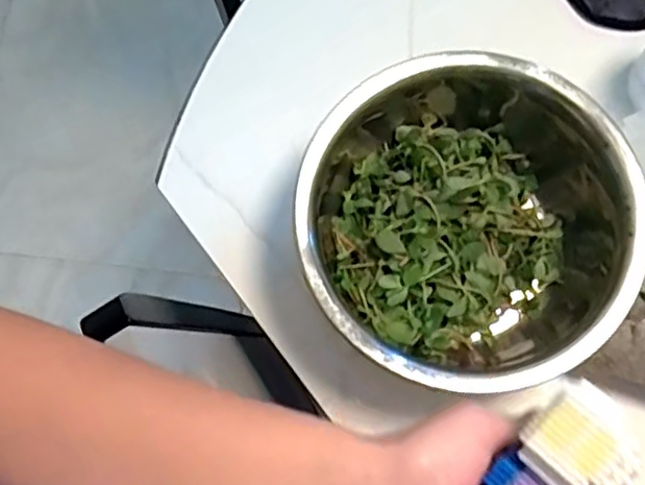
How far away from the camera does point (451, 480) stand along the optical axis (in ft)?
0.99

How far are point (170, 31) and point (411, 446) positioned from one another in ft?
4.56

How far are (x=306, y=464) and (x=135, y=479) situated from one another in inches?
2.94

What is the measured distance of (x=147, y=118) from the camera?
58.56 inches

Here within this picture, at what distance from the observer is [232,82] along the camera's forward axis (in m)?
0.66

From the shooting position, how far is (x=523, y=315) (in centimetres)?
56.9

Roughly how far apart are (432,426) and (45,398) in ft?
0.57

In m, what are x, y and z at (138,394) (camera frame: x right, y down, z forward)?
(-0.083, 0.069, 0.309)

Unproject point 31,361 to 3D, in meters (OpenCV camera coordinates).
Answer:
(-0.130, 0.053, 0.306)

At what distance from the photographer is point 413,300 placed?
0.56m

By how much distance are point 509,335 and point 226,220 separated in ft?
0.88

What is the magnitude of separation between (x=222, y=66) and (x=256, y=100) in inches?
1.76

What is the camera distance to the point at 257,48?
64.2 centimetres

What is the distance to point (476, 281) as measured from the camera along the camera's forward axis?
1.816ft

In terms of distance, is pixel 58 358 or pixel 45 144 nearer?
pixel 58 358

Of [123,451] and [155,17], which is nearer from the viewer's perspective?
[123,451]

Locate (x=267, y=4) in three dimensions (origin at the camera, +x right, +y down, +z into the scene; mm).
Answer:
(-51, -221, 640)

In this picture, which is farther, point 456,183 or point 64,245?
point 64,245

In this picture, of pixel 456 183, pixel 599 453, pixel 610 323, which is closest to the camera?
pixel 599 453

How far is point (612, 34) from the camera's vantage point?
630 mm

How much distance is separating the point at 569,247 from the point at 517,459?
0.30 m

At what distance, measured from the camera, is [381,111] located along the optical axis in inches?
23.16

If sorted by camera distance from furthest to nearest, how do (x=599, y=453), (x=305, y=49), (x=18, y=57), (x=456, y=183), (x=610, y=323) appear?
(x=18, y=57), (x=305, y=49), (x=456, y=183), (x=610, y=323), (x=599, y=453)
